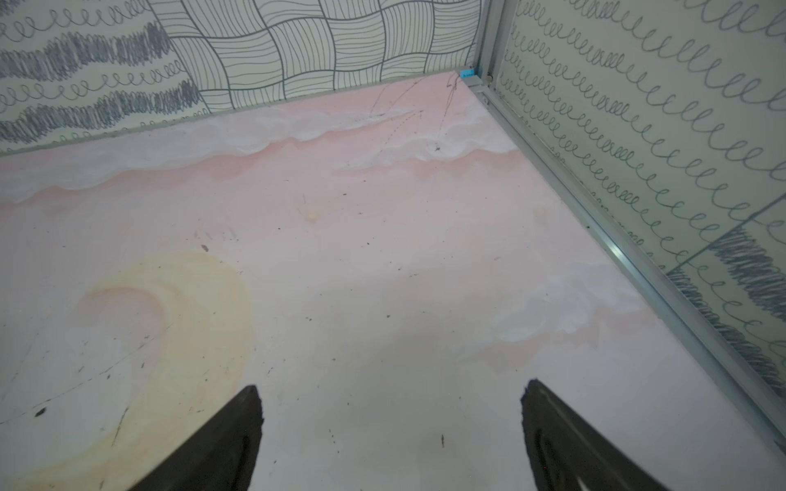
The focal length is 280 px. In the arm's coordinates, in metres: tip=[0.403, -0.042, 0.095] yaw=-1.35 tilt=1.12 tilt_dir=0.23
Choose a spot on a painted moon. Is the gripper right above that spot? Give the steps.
Painted moon: pixel (204, 307)
Where the gripper would land: (393, 425)
Gap right in the image: about -0.137 m
Gap up in the image: about 0.068 m
Image right, in the arm's axes = (cos(yaw), sin(yaw)) = (cos(-1.35), sin(-1.35)) = (0.219, -0.976)
Image up, in the arm's axes = (-sin(yaw), cos(yaw)) = (0.976, 0.219)
Move = gap right * image right + gap up * image up = -0.137 * (0.219, -0.976) + 0.068 * (0.976, 0.219) = (0.036, 0.149) m
New position = tip + move = (0.403, -0.042) + (0.036, 0.149) = (0.439, 0.107) m
Length of the move = sqrt(0.036^2 + 0.149^2) = 0.153 m
Lined up (within 0.02 m)? 0.153 >= 0.02, so no
